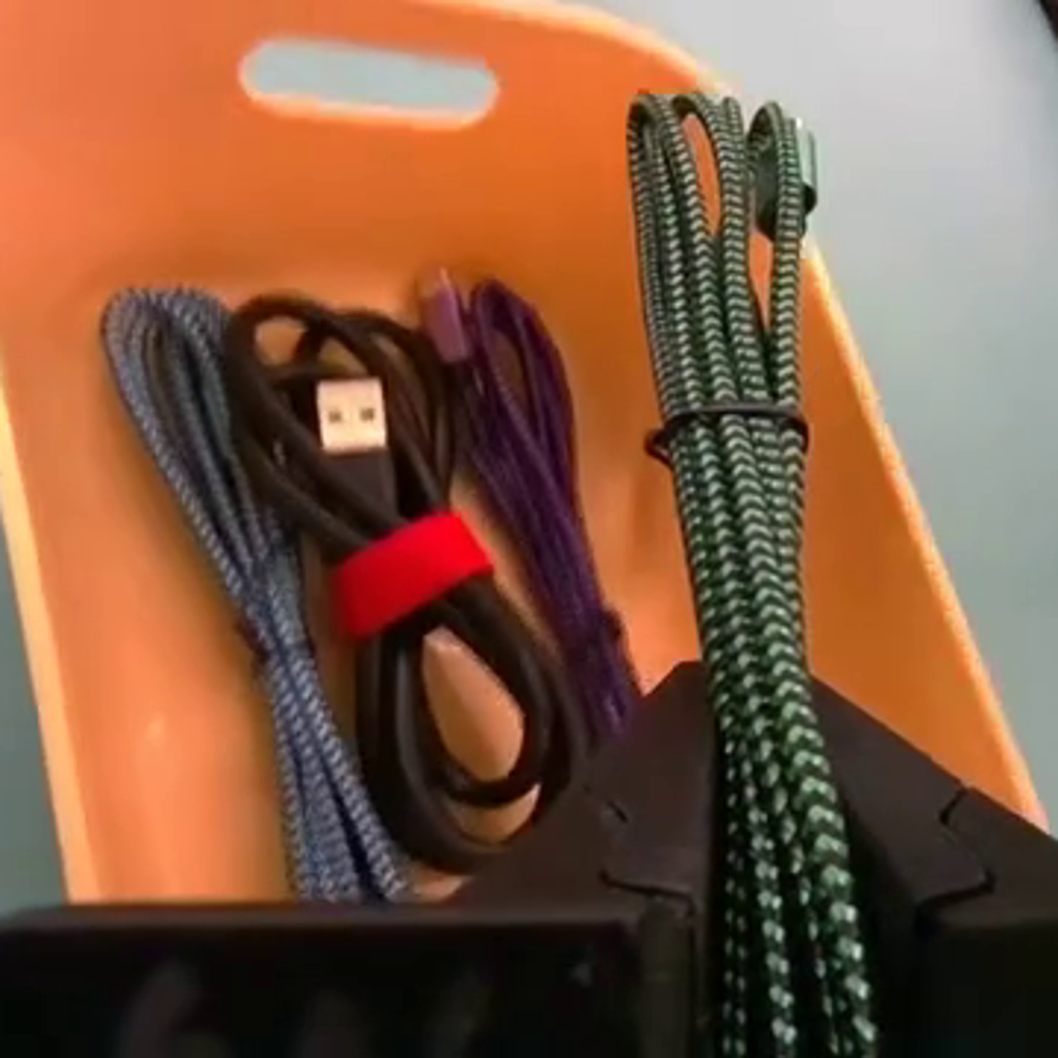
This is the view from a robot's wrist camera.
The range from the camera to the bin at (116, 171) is 16.9 centimeters.
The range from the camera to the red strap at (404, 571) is 18.4 centimeters.
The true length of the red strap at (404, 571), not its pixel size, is 3.1 centimeters.
